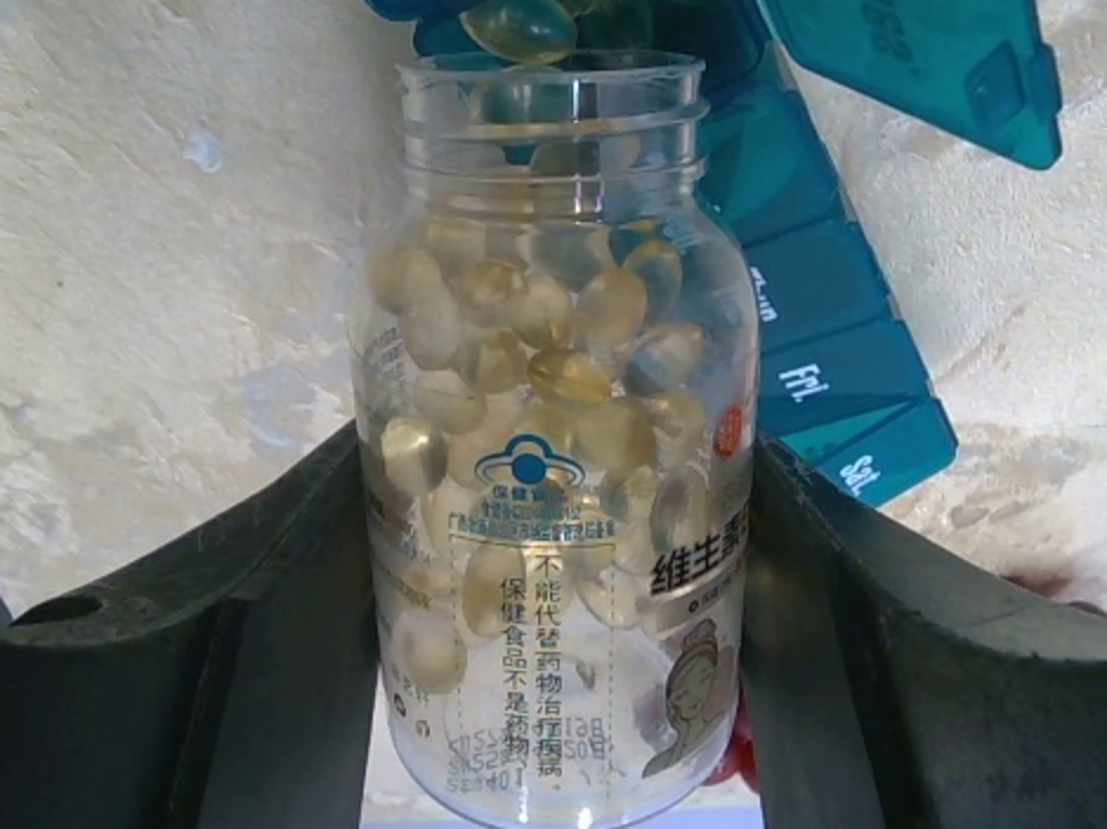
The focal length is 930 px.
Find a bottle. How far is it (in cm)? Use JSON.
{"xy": [555, 317], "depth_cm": 9.5}
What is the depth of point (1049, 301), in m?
0.20
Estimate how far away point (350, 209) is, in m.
0.16
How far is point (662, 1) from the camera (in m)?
0.11
